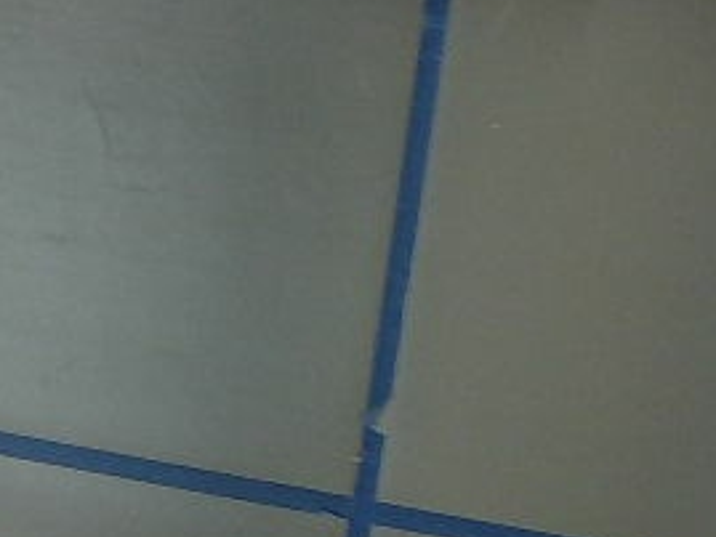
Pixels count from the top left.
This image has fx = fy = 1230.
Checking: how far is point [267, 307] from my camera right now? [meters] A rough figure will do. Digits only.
0.51

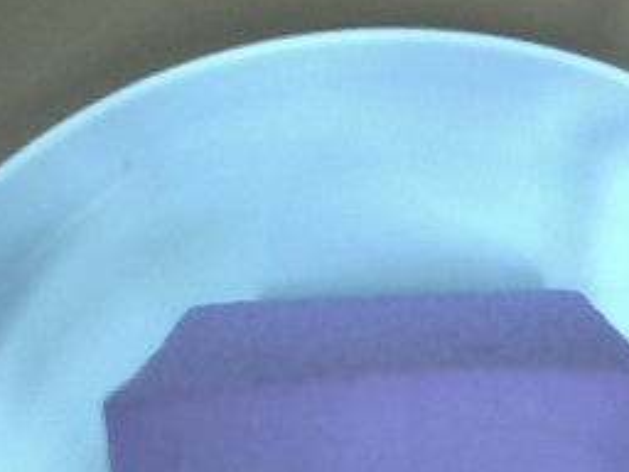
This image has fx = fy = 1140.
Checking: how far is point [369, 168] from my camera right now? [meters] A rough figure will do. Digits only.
0.18

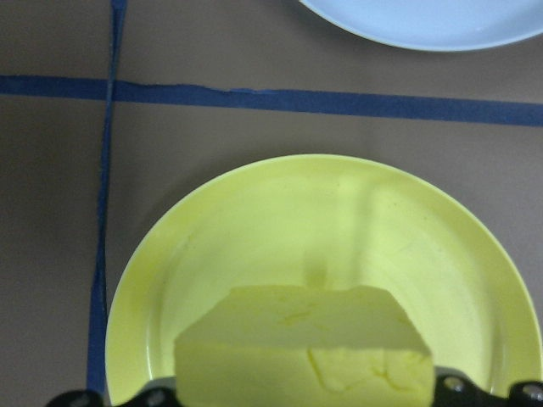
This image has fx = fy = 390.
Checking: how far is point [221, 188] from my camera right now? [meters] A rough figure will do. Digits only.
0.19

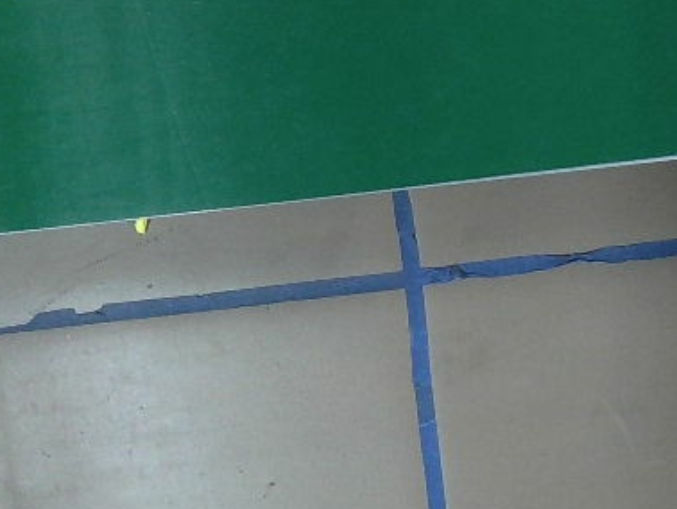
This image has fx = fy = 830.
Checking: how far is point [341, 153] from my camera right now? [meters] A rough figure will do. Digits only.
0.39

